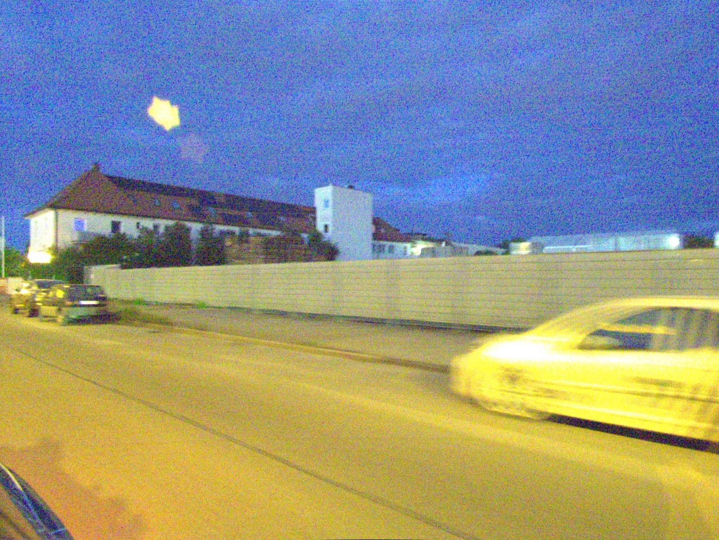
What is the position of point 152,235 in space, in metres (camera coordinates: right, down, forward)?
(-19.77, -3.24, 43.75)

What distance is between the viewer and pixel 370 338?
11.7 m

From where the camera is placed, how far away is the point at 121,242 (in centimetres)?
4219

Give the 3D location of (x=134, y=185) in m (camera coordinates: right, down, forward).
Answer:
(-24.05, -8.82, 49.03)

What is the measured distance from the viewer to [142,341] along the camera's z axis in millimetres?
12565

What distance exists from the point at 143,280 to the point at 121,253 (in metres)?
17.9

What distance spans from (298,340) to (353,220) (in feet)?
175

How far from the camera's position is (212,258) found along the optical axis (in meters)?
48.9

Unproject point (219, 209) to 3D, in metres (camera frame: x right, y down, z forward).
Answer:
(-16.77, -7.14, 54.73)

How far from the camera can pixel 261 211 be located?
59.4m

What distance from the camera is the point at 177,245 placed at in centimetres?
4554

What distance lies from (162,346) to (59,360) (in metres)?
2.52

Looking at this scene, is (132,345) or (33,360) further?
(132,345)

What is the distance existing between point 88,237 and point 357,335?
3769 centimetres

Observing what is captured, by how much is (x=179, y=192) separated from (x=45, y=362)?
4745 cm

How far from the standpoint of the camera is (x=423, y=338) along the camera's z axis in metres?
11.6

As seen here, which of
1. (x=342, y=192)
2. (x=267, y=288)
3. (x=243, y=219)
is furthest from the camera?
(x=342, y=192)

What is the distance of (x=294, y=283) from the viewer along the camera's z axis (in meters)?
17.7

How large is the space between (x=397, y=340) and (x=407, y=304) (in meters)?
2.83

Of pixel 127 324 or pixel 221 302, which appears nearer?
pixel 127 324

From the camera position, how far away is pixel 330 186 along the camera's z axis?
201 feet

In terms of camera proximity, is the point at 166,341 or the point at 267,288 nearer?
the point at 166,341

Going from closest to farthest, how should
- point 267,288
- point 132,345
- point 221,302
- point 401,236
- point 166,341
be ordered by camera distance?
point 132,345 < point 166,341 < point 267,288 < point 221,302 < point 401,236
